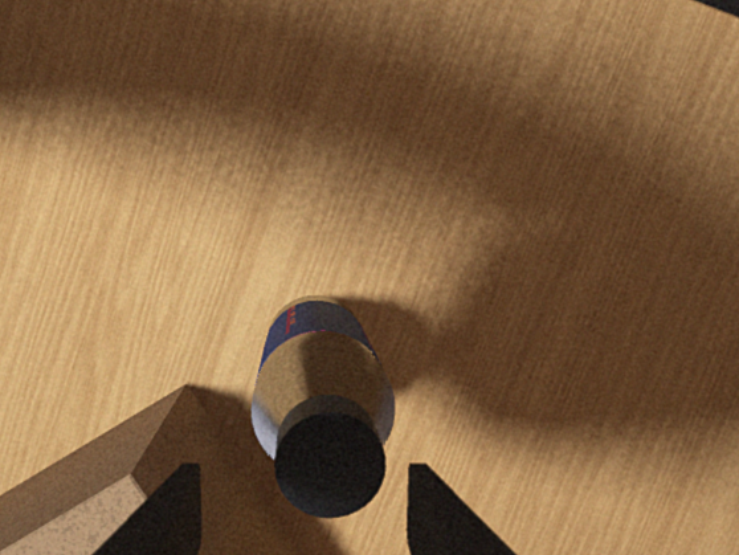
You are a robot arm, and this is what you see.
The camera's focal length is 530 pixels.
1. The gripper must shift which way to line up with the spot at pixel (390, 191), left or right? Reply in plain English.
Right.
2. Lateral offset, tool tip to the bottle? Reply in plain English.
For the bottle: 0.2 inches right.
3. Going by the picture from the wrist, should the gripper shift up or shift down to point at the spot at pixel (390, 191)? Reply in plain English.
Looks like up.
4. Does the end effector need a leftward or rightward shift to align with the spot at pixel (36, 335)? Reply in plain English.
Going by the photo, left.
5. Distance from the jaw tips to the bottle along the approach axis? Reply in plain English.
Close to 1.4 inches.
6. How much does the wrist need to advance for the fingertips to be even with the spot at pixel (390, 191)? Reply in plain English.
6.3 inches ahead.
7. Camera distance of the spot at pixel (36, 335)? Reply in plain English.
10.5 inches, roughly.
